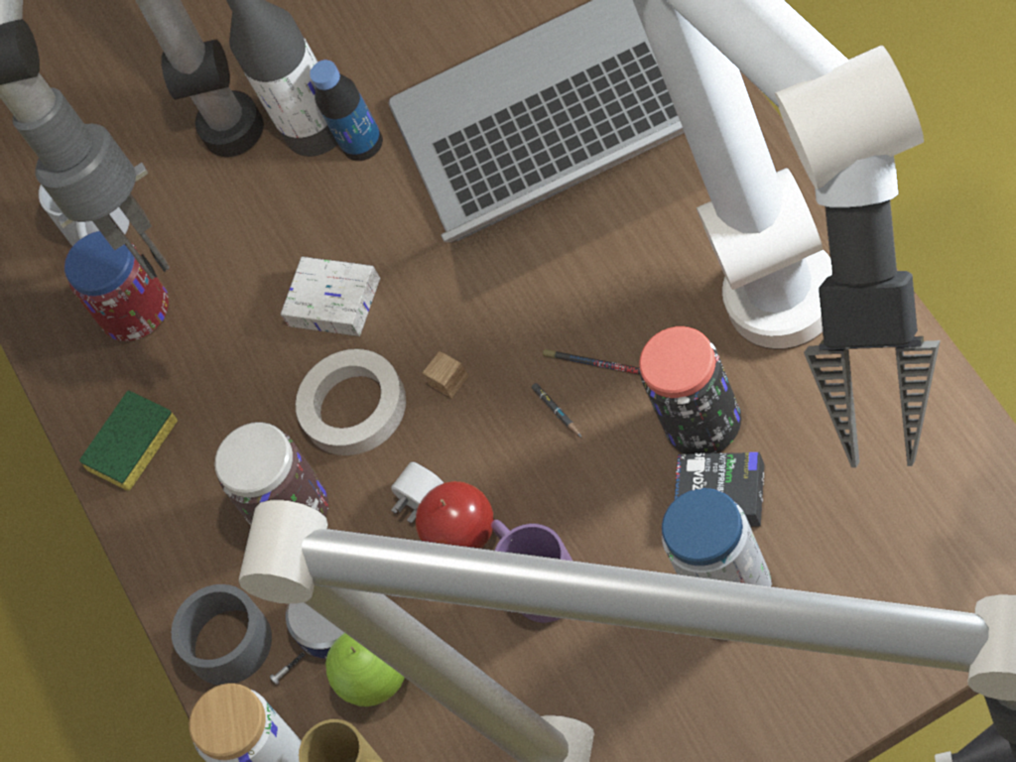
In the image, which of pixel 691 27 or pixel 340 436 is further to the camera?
pixel 340 436

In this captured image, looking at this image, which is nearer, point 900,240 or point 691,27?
point 691,27

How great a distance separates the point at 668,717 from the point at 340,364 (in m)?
0.55

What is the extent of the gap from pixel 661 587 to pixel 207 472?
968mm

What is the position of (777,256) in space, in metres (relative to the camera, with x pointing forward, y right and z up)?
(2.744, 0.267, 0.123)

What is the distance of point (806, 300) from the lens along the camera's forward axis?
284.9 cm

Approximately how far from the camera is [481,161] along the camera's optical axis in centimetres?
306.7

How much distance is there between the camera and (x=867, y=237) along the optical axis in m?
2.37

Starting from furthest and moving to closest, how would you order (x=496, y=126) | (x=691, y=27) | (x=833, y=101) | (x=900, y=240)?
(x=900, y=240)
(x=496, y=126)
(x=691, y=27)
(x=833, y=101)

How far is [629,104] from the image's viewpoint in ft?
10.01

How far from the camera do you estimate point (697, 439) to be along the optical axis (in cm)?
279.2

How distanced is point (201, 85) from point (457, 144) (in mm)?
291

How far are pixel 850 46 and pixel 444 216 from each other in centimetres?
101.6

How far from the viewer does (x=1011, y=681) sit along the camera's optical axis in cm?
208.1

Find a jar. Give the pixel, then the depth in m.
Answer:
[240,727], 2.661 m

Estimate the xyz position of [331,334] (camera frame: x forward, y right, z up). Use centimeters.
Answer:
(302.4, -19.2, 5.0)

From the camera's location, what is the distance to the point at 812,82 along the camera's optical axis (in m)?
2.35

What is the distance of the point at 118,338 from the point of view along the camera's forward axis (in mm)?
3084
